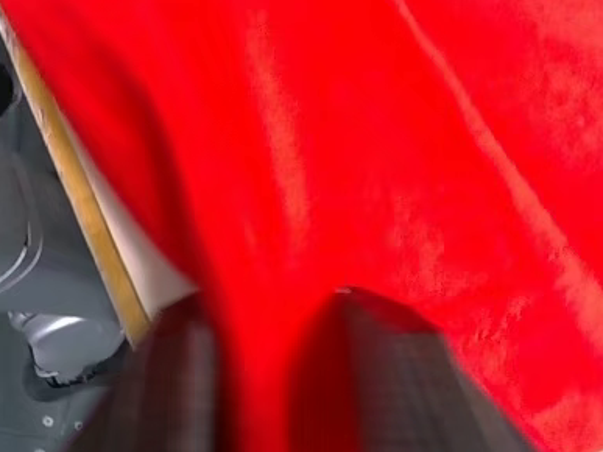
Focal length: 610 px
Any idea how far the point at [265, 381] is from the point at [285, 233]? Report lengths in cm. ~2.3 cm
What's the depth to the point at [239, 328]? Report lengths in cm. ~8.7 cm
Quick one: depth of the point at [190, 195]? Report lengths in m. ~0.094 m
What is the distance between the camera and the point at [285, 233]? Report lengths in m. ~0.096 m
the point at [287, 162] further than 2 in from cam yes
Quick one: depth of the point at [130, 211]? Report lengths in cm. ~10.1 cm
